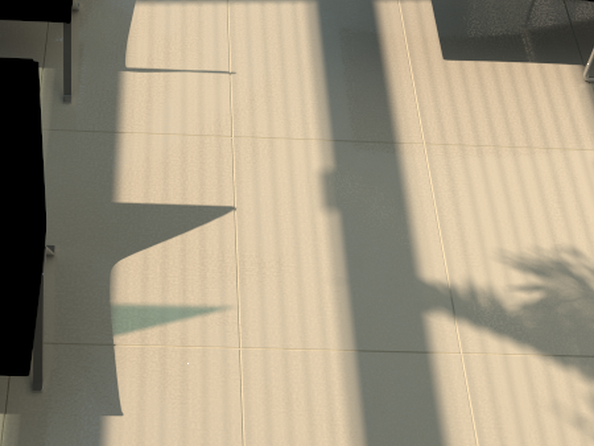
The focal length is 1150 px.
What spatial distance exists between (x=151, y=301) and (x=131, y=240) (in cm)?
32

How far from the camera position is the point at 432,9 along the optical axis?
5.74 m

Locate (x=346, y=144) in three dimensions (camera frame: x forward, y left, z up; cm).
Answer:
(501, -21, 32)

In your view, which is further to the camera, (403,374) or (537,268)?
(537,268)

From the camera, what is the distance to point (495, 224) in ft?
15.6

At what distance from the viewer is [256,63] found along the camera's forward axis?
5318 mm

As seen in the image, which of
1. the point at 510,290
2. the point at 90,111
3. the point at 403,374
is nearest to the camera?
the point at 403,374

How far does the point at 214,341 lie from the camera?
4182 mm

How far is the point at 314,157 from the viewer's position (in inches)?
194

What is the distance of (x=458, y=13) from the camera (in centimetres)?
574

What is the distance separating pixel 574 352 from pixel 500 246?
22.4 inches

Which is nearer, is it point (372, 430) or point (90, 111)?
point (372, 430)

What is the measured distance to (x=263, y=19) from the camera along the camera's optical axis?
5.55m

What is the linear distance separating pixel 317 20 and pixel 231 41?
0.45m

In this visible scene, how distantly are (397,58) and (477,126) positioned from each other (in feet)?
1.74

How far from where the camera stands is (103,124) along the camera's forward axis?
4.93 meters

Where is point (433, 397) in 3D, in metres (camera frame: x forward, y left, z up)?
(4.11, -0.49, -0.63)

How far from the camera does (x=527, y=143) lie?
514 centimetres

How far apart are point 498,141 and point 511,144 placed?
0.06 metres

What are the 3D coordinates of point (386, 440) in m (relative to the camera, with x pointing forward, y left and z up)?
(3.96, -0.31, -0.75)

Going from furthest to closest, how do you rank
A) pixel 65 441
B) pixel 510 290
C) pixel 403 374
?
pixel 510 290
pixel 403 374
pixel 65 441

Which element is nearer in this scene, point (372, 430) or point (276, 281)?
point (372, 430)

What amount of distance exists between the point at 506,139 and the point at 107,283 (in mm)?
1900
